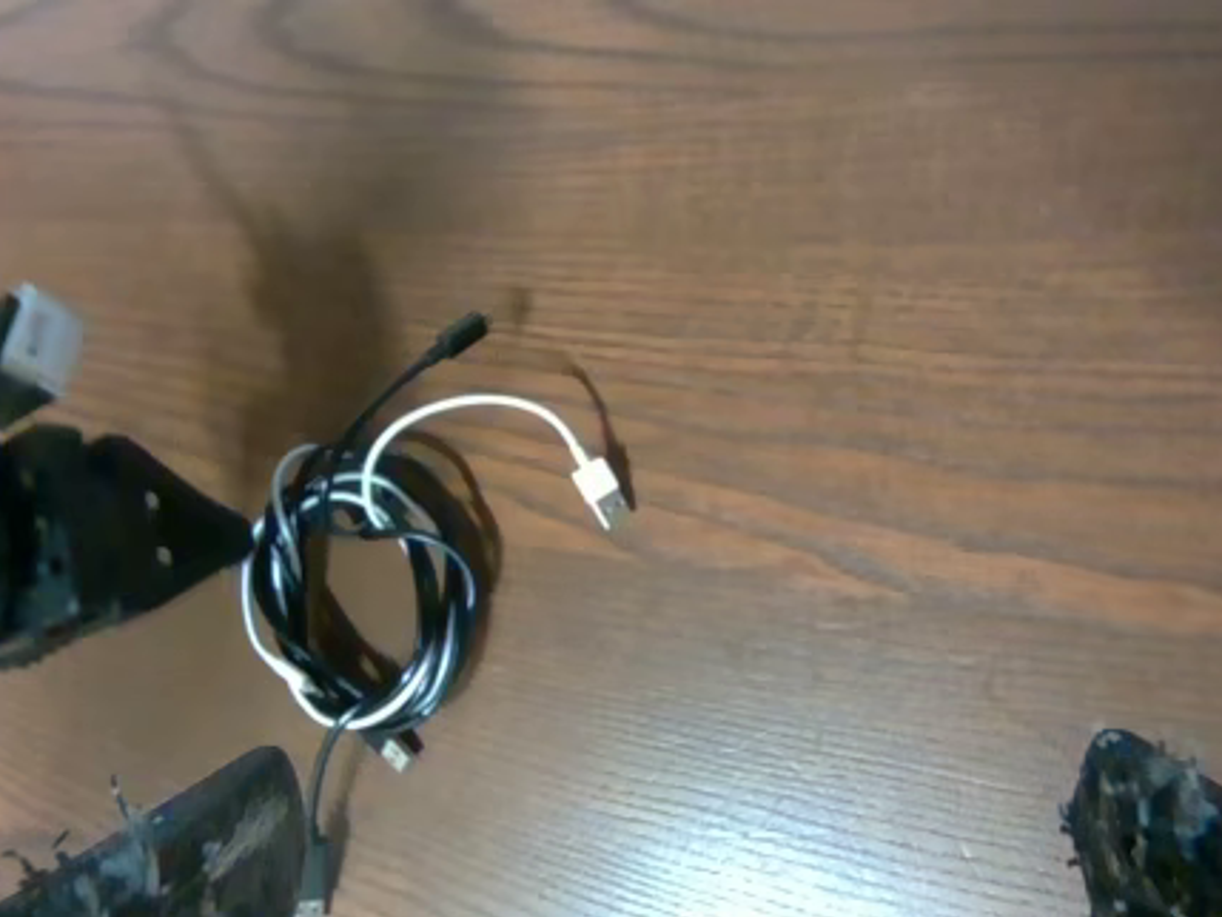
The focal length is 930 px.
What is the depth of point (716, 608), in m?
0.35
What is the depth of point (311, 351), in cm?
44.1
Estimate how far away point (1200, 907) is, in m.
0.07
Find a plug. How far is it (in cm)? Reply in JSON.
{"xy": [596, 482], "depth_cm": 36.4}
